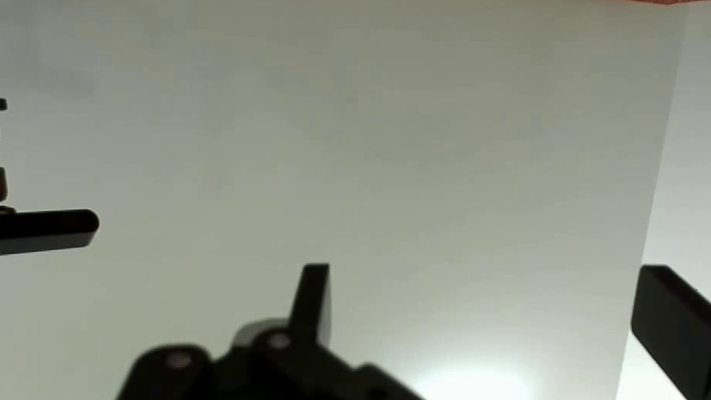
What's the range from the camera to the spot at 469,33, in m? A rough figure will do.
1.22 metres
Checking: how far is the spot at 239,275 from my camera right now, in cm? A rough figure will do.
125 centimetres
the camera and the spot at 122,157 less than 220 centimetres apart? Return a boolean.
True
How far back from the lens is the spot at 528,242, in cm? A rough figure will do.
138 centimetres
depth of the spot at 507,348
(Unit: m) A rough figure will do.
1.47 metres
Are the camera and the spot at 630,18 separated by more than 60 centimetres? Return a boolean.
True
